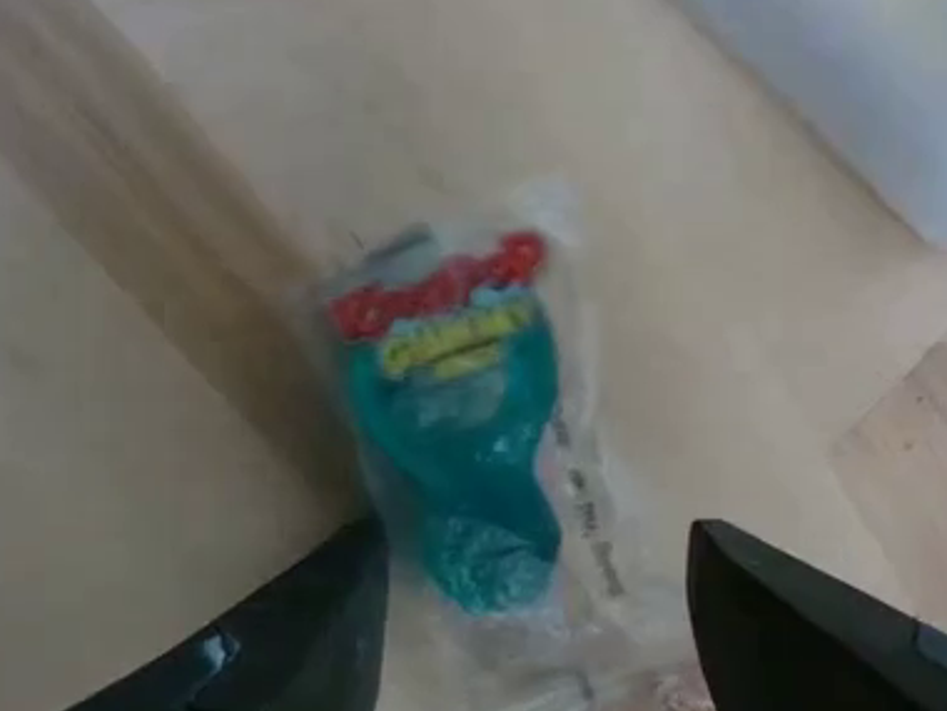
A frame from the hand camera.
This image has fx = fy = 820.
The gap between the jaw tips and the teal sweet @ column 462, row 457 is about 2 centimetres.
